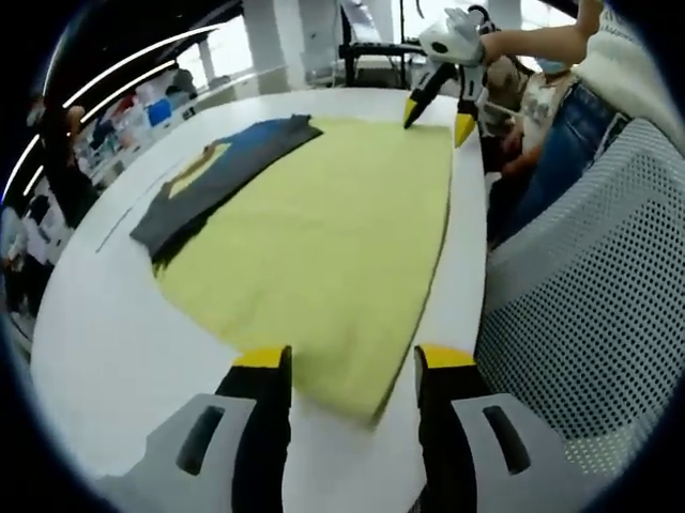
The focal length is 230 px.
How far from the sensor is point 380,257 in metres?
0.165

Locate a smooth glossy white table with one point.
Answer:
(107,353)

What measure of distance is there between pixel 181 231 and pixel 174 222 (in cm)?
3.0

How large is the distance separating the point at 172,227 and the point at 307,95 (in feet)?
1.791

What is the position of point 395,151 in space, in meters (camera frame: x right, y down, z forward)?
(0.054, -0.127, 0.261)

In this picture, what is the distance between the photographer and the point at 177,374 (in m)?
0.115

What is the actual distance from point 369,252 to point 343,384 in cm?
9.5

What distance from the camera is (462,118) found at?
233mm

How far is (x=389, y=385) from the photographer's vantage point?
0.364 feet

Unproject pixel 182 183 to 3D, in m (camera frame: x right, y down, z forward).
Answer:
(-0.280, -0.115, 0.285)

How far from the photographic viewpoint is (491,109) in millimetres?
1016

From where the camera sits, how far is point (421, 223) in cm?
18.2

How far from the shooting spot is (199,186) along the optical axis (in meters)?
0.262

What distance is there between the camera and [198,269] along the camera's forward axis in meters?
0.173

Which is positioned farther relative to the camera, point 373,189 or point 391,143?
point 391,143

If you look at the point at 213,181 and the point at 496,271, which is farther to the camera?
the point at 213,181

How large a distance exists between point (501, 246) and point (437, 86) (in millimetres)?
260

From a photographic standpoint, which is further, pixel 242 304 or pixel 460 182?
pixel 460 182
